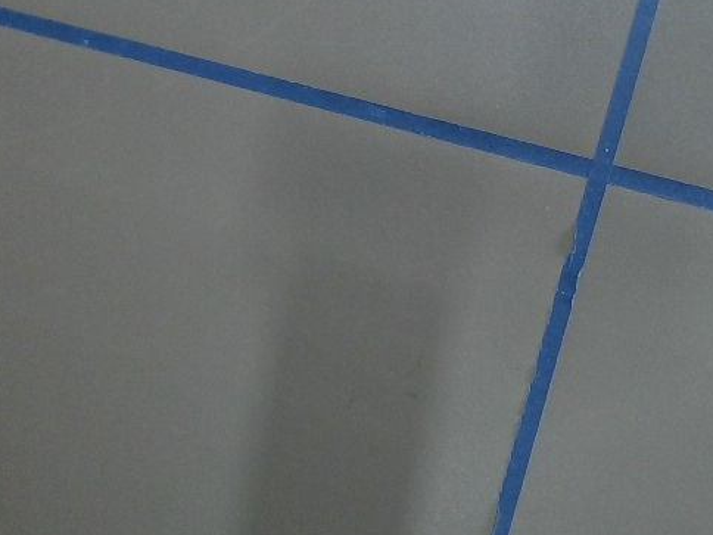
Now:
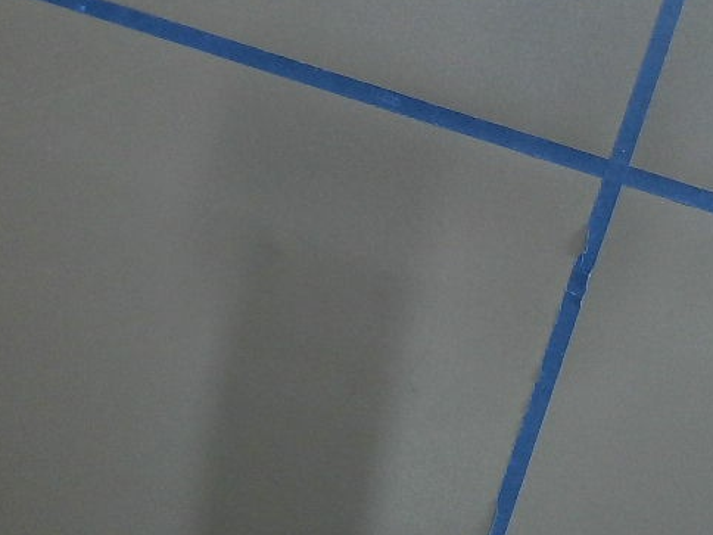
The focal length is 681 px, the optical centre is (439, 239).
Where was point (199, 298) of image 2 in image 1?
[202, 312]
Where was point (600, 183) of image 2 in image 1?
[586, 183]
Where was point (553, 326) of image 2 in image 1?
[546, 326]
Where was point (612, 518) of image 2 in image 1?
[614, 516]
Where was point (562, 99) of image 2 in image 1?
[543, 103]
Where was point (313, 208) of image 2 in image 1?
[307, 221]
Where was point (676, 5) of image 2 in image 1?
[652, 4]
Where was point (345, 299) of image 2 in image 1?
[341, 308]
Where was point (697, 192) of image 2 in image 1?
[683, 187]
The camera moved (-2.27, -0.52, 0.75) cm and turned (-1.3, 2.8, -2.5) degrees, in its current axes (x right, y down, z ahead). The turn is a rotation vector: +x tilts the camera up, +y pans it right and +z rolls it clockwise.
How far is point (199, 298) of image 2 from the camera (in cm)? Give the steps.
Same point in image 1: (202, 312)
Lens distortion: small
Corrected for the turn = (202, 312) rotated by (1.3, -2.8, 2.5) degrees = (162, 286)
Disparity in x = 162 - 199 = -37 px
Pixels from centre = 162 - 439 = -277 px
Depth = (focal length * move right - pixels from centre * move ahead) / disparity = (681 * (-2.27) - (-277) * 0.75) / (-37) = (-1545.87 - (-207.75)) / (-37) = -1338.12 / (-37) = 36.2 cm
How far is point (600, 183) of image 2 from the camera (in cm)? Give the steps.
Same point in image 1: (586, 183)
Lens distortion: small
Corrected for the turn = (586, 183) rotated by (1.3, -2.8, 2.5) degrees = (554, 174)
Disparity in x = 554 - 600 = -46 px
Pixels from centre = 554 - 439 = 115 px
Depth = (focal length * move right - pixels from centre * move ahead) / disparity = (681 * (-2.27) - 115 * 0.75) / (-46) = (-1545.87 - 86.25) / (-46) = -1632.12 / (-46) = 35.5 cm
